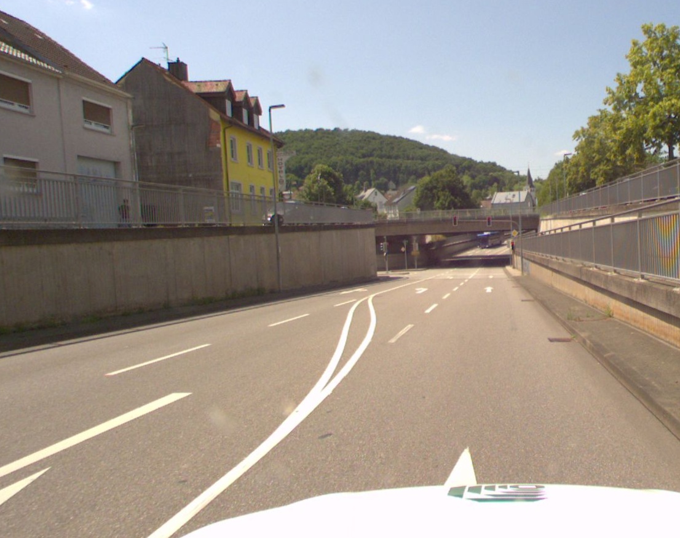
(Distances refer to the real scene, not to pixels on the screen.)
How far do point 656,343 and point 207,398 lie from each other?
618cm

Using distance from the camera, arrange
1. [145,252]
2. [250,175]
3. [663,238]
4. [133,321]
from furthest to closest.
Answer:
[250,175]
[145,252]
[133,321]
[663,238]

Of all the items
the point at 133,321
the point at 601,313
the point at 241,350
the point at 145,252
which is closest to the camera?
the point at 241,350

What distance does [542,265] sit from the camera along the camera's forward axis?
30.4m

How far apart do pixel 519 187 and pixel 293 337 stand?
36658 mm

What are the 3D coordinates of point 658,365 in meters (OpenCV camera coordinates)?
(3.87, 1.18, 6.61)

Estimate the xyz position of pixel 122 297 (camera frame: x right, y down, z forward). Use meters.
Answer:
(-5.49, 0.73, 17.92)

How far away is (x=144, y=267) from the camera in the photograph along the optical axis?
1901cm

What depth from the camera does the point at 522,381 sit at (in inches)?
276

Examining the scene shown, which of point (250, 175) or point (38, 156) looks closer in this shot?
point (38, 156)

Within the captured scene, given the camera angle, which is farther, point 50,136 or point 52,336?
point 50,136

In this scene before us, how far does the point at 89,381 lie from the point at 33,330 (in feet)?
22.1

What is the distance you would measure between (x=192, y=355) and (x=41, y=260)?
20.7ft

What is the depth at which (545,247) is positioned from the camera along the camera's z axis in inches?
1141

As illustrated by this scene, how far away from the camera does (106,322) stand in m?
16.3

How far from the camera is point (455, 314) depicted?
52.3 ft

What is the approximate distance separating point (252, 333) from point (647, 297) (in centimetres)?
832

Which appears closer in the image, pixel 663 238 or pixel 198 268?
pixel 663 238

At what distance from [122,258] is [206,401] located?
1158 cm

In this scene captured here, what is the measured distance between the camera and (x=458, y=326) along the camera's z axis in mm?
13164

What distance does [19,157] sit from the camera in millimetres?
25776

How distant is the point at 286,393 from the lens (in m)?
7.44

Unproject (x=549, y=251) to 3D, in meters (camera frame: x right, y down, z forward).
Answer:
(10.00, -0.81, 26.91)
